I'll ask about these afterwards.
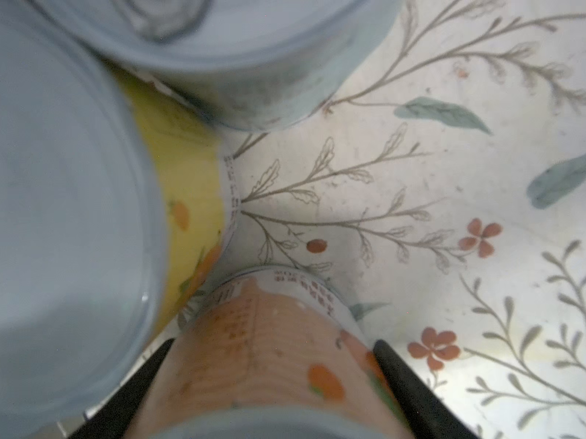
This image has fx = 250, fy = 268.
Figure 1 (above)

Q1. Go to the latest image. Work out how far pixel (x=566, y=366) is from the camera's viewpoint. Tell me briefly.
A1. Depth: 4.3 inches.

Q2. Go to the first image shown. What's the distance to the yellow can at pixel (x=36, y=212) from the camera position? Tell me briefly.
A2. That's 1.5 inches.

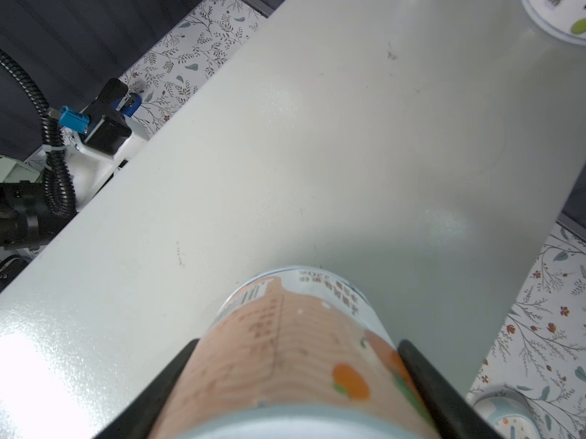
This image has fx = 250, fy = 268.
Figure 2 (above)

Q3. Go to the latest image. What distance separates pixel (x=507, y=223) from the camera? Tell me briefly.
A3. Somewhere near 5.2 inches.

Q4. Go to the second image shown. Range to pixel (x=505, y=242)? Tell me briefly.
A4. Depth: 5.1 inches.

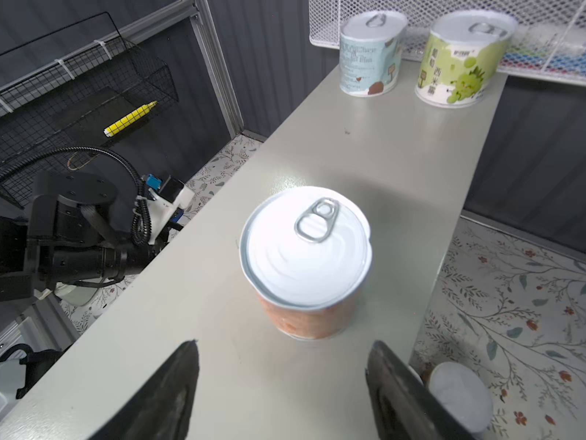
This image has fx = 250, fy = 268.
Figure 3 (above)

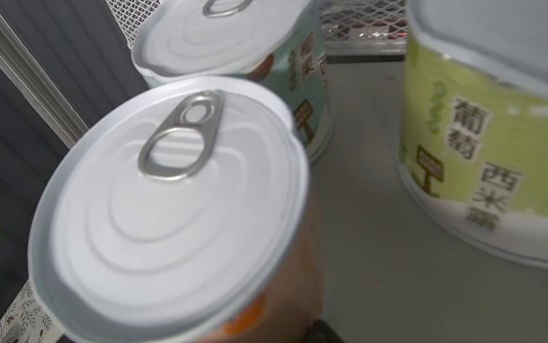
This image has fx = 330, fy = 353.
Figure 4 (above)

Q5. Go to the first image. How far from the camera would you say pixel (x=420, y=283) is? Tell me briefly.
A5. Roughly 4.1 inches.

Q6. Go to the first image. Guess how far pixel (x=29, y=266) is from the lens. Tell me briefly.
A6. Maybe 1.6 inches.

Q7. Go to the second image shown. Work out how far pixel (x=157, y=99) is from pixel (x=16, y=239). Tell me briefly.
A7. ~17.3 inches

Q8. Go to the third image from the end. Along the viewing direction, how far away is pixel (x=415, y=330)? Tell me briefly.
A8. Roughly 4.8 inches.

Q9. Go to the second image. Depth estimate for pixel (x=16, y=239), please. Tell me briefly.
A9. Its depth is about 8.7 inches.

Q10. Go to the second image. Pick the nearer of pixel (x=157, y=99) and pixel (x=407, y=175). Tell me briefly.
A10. Pixel (x=407, y=175) is in front.

